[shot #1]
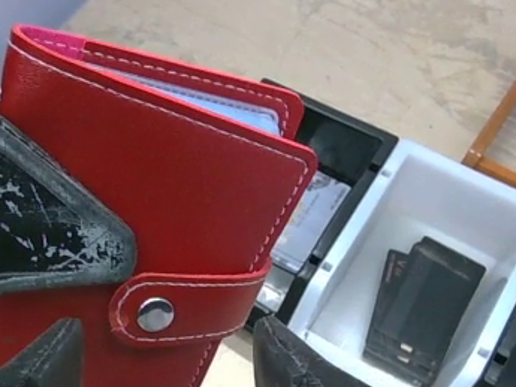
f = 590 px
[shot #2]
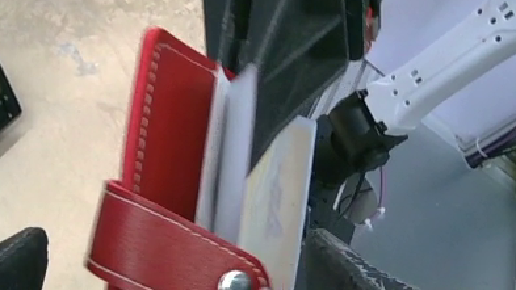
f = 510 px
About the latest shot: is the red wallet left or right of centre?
Left
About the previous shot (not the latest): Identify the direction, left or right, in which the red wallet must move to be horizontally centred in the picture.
Right
